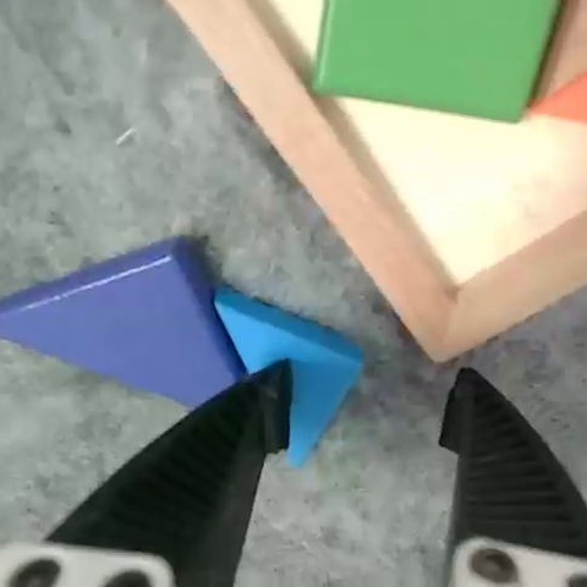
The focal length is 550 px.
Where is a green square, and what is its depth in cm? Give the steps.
Position in the image: (433, 49)
Endpoints: (314, 61), (544, 61)
Span in pixels = 544 − 314 = 230 px
Actual span ≈ 3.4 cm
Depth = focal length × actual span / span in pixels = 550 × 3.4 / 230 = 8.1 cm
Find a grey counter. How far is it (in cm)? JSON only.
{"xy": [54, 111], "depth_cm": 9.9}
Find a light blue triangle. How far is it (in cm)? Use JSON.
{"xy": [292, 352], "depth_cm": 11.5}
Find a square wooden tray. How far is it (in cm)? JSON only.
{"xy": [323, 182], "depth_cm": 9.3}
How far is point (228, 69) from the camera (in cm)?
8.5
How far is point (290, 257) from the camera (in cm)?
11.1
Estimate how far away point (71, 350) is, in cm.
11.2
